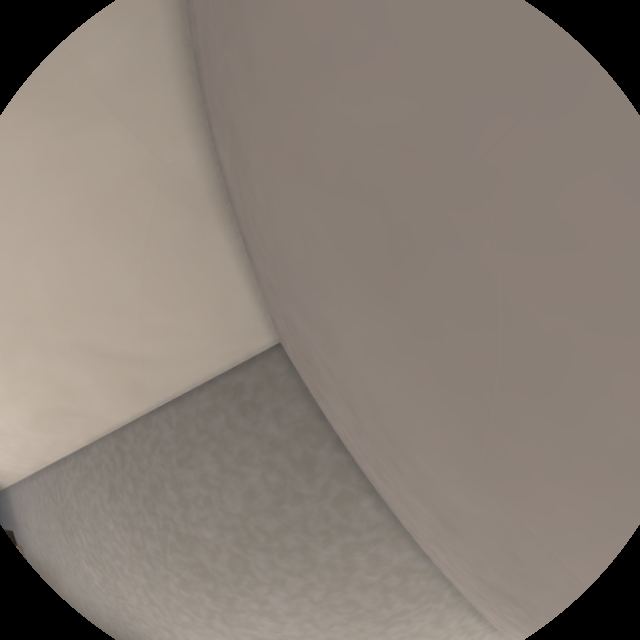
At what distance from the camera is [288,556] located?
0.44 m

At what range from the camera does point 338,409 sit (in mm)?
367

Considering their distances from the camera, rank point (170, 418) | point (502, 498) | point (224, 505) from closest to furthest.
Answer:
point (502, 498) < point (224, 505) < point (170, 418)

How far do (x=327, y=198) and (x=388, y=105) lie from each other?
0.179 ft

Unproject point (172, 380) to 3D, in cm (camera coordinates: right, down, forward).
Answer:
(-50.8, 20.8, 65.6)

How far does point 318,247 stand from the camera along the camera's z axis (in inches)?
5.02

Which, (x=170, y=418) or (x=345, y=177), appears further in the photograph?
(x=170, y=418)

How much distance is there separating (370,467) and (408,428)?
1.160 feet

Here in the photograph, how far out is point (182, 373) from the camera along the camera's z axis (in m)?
0.66

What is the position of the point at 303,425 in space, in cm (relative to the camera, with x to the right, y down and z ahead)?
(-5.4, 34.4, 69.1)

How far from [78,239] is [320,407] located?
0.77 metres

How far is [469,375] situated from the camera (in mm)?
64

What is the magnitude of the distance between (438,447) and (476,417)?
0.169ft

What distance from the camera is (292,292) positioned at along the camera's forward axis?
247 millimetres

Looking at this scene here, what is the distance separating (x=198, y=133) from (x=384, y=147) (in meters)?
0.38

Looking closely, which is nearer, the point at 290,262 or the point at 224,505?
the point at 290,262

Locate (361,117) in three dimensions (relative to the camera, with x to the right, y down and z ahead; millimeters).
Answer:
(12, -61, 49)

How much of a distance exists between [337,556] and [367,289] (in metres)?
0.82

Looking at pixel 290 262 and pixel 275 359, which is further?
pixel 275 359

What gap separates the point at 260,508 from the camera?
535mm

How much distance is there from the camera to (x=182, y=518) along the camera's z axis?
1.583ft

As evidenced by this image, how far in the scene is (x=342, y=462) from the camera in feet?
2.03

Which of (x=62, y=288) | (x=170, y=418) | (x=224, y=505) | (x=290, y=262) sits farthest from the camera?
(x=170, y=418)
